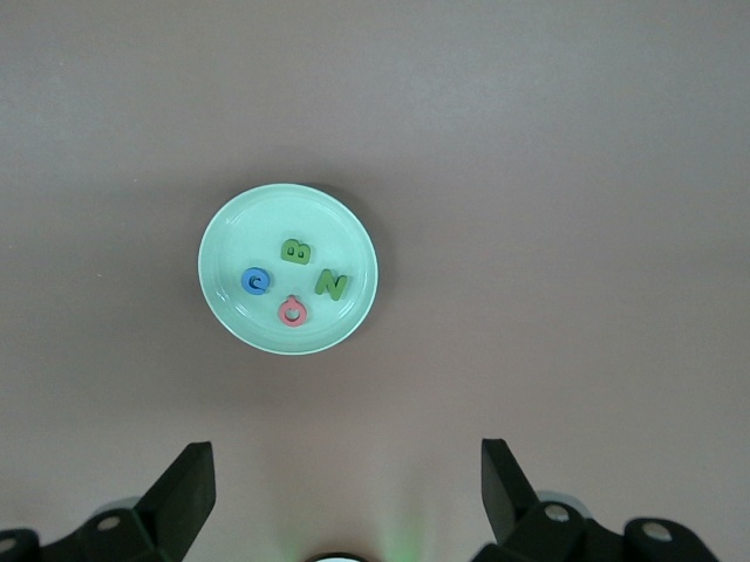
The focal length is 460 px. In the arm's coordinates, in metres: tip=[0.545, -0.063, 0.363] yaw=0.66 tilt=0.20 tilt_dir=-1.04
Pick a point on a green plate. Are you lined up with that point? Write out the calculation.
Green plate: pixel (287, 262)
Where the gripper would land: (371, 240)
Error right in the image ≈ -0.097 m
Error up in the image ≈ -0.029 m
Image right, in the arm's axes = (cos(yaw), sin(yaw)) = (cos(0.66), sin(0.66)) = (0.790, 0.613)
Image up, in the arm's axes = (-sin(yaw), cos(yaw)) = (-0.613, 0.790)
Move = error right * image right + error up * image up = -0.097 * (0.790, 0.613) + (-0.029) * (-0.613, 0.790) = (-0.059, -0.082) m
Goal = tip + move = (0.545, -0.063) + (-0.059, -0.082) = (0.486, -0.145) m
Distance to move = sqrt((-0.059)^2 + (-0.082)^2) = 0.101 m
Lined up (within 0.02 m)? 0.101 >= 0.02, so no
